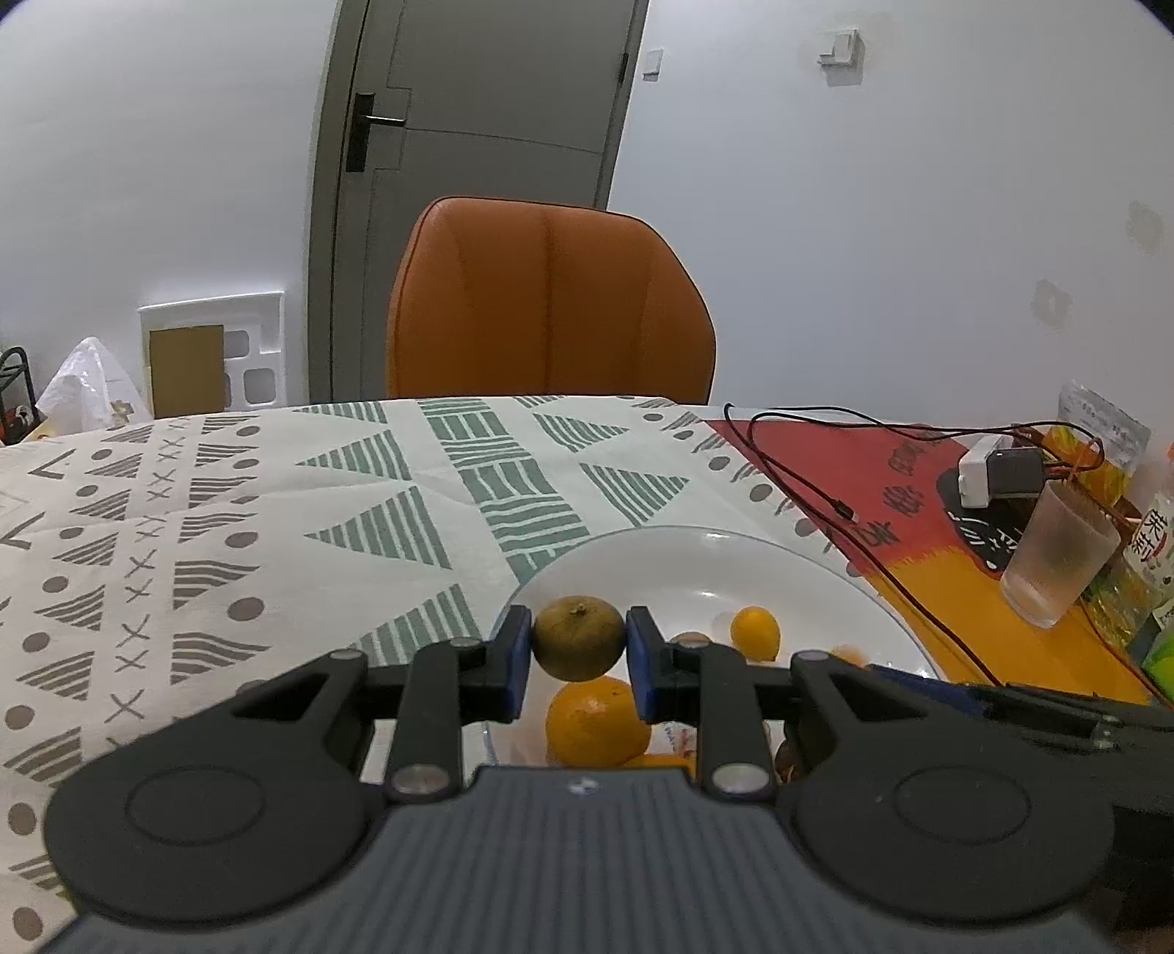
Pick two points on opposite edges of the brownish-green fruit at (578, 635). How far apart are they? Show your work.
Real size ≈ 2.2 cm
Endpoints: (578, 595), (578, 681)
Size in pixels = 681 - 595 = 86 px
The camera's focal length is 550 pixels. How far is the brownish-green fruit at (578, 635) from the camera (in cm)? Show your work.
Depth = focal length · real size / size in pixels = 550 · 2.2 / 86 = 14.1 cm
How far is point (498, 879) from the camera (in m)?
0.04
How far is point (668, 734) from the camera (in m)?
0.20
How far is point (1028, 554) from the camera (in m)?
0.33
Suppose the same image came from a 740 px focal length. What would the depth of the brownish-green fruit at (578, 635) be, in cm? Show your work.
Depth = focal length · real size / size in pixels = 740 · 2.2 / 86 = 18.9 cm
